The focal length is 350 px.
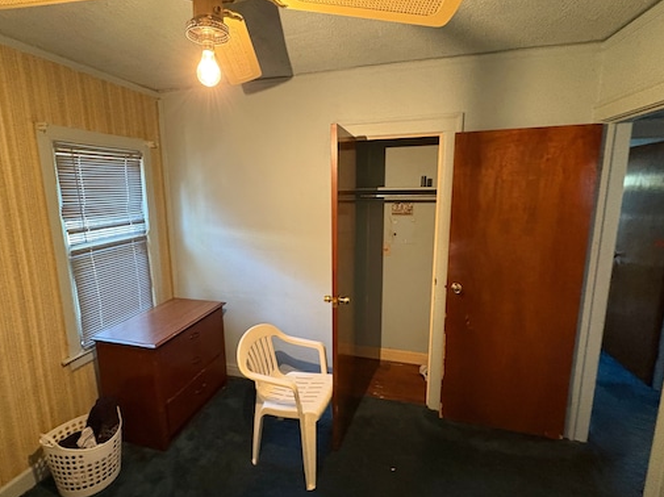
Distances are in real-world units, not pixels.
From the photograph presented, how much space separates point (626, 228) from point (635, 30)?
2.14m

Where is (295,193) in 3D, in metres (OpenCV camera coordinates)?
(-0.29, -0.40, 2.55)

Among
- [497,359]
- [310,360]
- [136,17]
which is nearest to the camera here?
[136,17]

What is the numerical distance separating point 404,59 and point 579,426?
2519 millimetres

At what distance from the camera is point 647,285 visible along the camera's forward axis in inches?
118

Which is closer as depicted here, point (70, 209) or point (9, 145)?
point (9, 145)

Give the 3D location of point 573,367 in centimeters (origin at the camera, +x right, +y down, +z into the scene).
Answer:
(147, 73, 224)

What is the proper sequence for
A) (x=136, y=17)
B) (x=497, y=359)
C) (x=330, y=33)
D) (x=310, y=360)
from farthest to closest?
(x=310, y=360)
(x=497, y=359)
(x=330, y=33)
(x=136, y=17)

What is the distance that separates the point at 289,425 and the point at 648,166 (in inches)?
139

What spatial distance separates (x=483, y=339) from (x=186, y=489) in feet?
6.38

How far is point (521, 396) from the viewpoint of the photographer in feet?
7.54

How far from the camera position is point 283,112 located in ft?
8.07

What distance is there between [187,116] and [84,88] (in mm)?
714

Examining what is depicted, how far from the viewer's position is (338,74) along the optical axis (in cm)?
235

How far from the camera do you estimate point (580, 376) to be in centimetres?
224

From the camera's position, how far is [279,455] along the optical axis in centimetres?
206

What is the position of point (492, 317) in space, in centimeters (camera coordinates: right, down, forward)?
(99, 43, 225)

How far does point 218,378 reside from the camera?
2.69 meters

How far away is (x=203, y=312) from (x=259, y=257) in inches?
23.3

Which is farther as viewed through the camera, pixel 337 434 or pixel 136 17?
pixel 337 434

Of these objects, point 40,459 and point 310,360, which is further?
point 310,360

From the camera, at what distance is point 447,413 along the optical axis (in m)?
2.44

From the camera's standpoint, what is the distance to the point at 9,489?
1.65 metres
